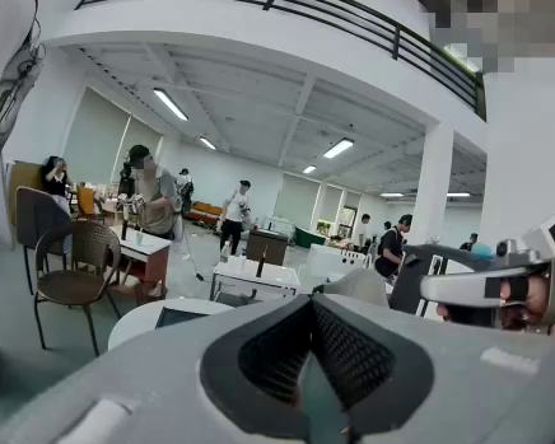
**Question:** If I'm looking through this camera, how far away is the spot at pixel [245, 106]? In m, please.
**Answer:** 3.10 m.

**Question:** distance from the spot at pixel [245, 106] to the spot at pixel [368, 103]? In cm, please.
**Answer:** 215 cm.

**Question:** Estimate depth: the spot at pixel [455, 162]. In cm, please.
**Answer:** 252 cm.

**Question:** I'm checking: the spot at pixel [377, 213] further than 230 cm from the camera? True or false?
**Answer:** True.

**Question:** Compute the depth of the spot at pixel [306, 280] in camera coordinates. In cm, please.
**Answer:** 375 cm.

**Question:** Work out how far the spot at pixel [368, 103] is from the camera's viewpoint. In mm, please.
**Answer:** 2004 mm.

